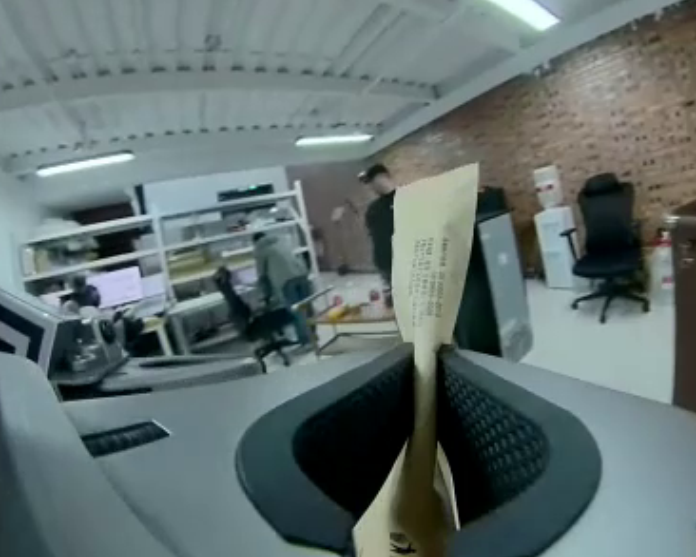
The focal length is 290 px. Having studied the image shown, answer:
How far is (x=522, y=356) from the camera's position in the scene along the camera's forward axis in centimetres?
221.7

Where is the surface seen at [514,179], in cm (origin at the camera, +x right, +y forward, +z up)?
(255.3, 376.1, 146.1)

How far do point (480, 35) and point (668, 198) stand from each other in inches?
123.10

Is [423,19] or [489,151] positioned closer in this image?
[423,19]

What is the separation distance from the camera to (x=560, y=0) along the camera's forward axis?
1.741 m

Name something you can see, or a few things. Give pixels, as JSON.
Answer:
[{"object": "thin tan paper packet", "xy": [434, 265]}]

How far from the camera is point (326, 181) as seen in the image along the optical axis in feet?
22.376

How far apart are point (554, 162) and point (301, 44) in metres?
3.849

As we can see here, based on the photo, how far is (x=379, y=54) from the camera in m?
3.264

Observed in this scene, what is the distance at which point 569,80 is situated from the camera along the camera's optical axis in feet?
7.964

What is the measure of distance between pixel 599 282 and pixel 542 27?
3.067m

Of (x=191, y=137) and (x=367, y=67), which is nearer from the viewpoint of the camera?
(x=367, y=67)

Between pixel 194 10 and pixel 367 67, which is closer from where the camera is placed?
pixel 194 10

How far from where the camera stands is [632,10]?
1.303 meters

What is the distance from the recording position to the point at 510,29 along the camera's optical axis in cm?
255.1

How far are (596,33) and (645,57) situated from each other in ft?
2.387

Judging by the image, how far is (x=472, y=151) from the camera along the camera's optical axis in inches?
168.78

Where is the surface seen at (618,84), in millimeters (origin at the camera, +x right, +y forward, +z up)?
(3158, 1914, 2169)
